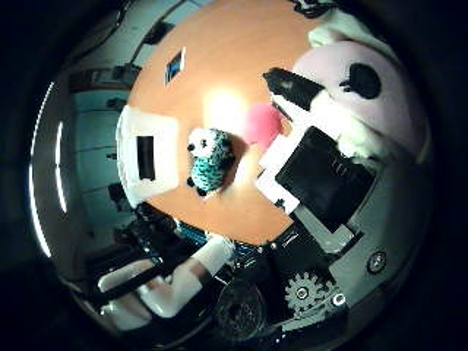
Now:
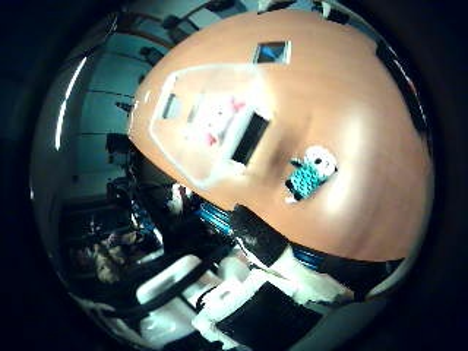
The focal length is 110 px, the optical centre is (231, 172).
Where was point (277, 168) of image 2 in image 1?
hidden
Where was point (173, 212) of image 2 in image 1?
[181, 238]
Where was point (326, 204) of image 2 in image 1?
[253, 187]
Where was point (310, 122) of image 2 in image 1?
[203, 108]
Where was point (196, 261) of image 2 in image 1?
[150, 267]
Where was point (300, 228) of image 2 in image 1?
[241, 226]
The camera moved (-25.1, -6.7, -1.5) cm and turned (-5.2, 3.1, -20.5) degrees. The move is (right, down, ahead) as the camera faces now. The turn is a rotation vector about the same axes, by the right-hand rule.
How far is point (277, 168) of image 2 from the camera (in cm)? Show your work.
Match in image 1: hidden, so can't triangulate
Depth by eye ~ 32.4 cm
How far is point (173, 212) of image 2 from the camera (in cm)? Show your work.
Match in image 1: (181, 238)
Lens distortion: too large to triangulate
Depth by eye ~ 140.6 cm
